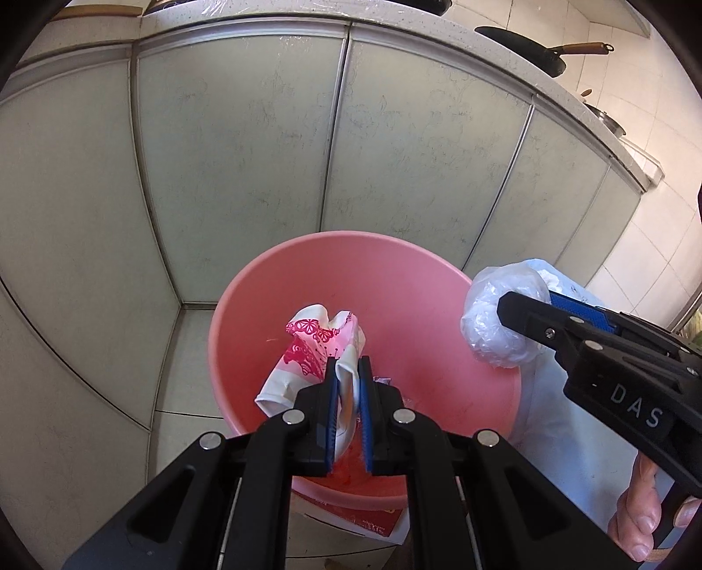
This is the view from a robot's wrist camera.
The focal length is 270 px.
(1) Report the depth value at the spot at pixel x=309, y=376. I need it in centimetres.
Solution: 12.2
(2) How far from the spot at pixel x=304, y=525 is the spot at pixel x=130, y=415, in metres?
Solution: 0.380
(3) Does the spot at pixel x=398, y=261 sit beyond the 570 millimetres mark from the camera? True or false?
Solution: False.
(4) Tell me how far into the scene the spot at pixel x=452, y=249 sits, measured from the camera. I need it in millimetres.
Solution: 647
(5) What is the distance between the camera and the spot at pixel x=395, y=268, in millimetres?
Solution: 265
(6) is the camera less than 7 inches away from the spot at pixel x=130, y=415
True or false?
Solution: False.
